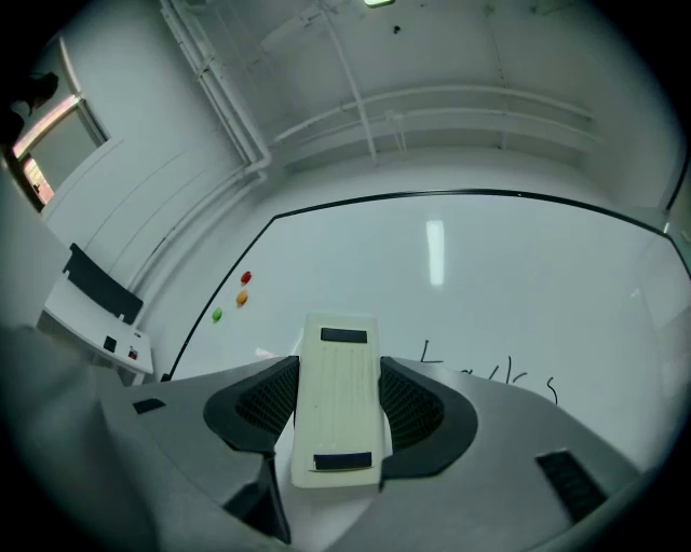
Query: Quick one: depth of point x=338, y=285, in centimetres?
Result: roughly 22.2 cm
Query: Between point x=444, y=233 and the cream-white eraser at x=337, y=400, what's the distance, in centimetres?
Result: roughly 23.1 cm
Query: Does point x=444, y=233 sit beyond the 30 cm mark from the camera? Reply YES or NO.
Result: NO
